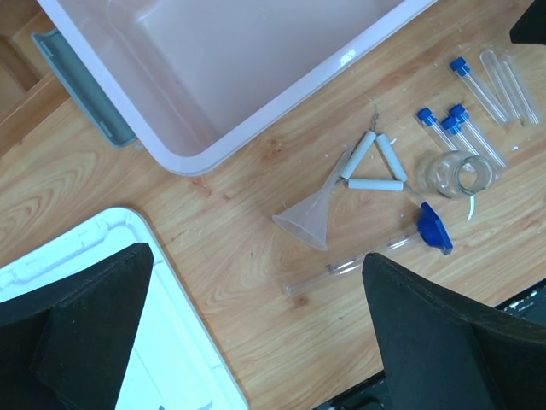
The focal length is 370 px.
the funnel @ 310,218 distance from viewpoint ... 14.4 in.
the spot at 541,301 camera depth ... 15.9 in.
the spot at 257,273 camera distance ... 16.1 in.
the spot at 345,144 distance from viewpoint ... 15.5 in.
